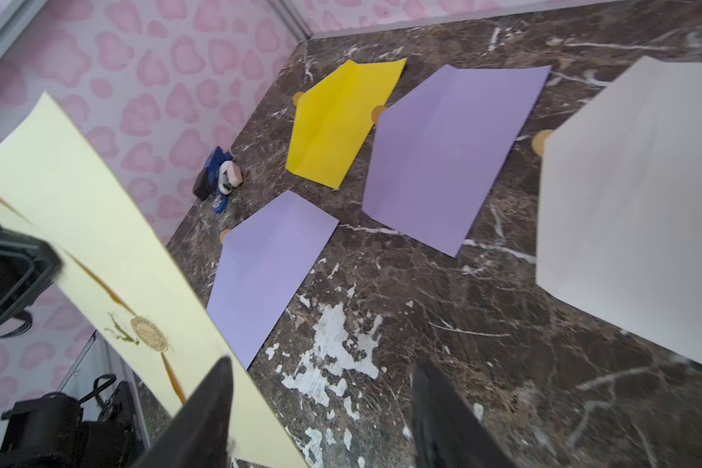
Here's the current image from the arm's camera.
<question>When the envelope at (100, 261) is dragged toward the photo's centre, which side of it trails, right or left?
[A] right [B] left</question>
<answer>[B] left</answer>
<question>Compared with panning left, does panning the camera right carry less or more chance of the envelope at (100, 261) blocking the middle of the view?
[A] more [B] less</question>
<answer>[B] less</answer>
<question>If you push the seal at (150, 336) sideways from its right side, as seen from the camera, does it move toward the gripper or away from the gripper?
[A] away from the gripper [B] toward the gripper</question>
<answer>[A] away from the gripper</answer>
